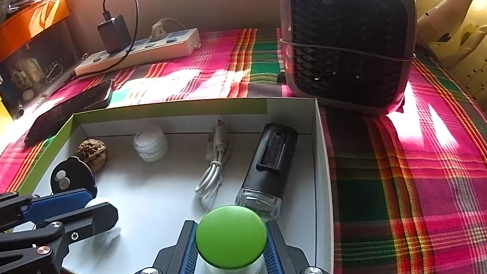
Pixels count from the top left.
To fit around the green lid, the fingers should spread 3.2 cm.
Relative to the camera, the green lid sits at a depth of 10.5 cm.
